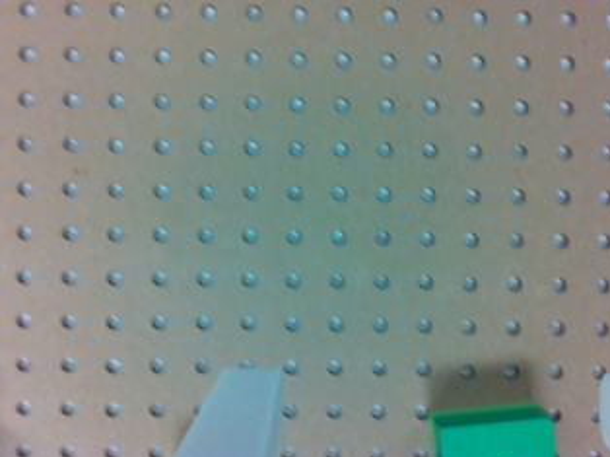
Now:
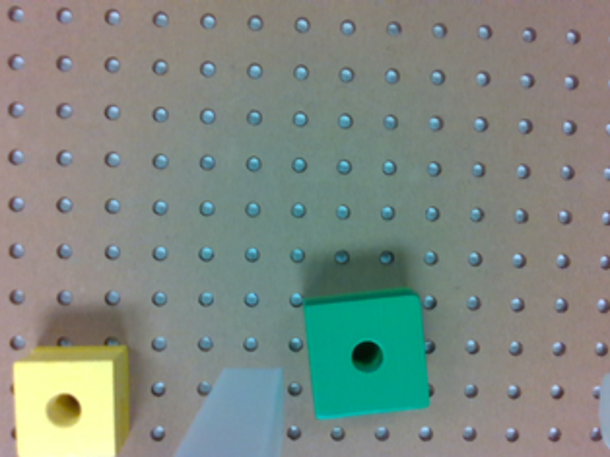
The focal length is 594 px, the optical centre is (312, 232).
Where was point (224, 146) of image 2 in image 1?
[353, 265]
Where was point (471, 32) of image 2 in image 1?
[595, 153]
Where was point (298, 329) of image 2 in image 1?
[423, 441]
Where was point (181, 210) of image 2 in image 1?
[312, 326]
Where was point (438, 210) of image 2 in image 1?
[563, 325]
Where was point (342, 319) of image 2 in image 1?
[477, 443]
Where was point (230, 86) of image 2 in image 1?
[359, 208]
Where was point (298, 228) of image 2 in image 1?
[424, 343]
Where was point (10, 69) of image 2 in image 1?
[155, 196]
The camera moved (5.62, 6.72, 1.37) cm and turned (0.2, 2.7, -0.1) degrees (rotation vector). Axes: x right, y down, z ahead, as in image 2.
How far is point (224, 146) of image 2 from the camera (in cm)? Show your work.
In image 1: (353, 265)
Lens distortion: small
With the camera's turn undone = (353, 265) rotated by (-0.2, -2.7, 0.1) degrees = (325, 267)
Disparity in y = 267 - 146 = 121 px
Pixels from centre = 267 - 232 = 35 px
Depth = (focal length · move down - pixels from centre · move ahead) / disparity = (594 · 6.72 - 35 · 1.37) / 121 = (3991.68 - 47.95) / 121 = 3943.73 / 121 = 32.6 cm
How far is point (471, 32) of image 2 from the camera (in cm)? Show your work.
In image 1: (595, 153)
Lens distortion: small
With the camera's turn undone = (595, 153) rotated by (-0.2, -2.7, 0.1) degrees = (561, 157)
Disparity in y = 157 - 32 = 125 px
Pixels from centre = 157 - 232 = -75 px
Depth = (focal length · move down - pixels from centre · move ahead) / disparity = (594 · 6.72 - (-75) · 1.37) / 125 = (3991.68 - (-102.75)) / 125 = 4094.43 / 125 = 32.8 cm
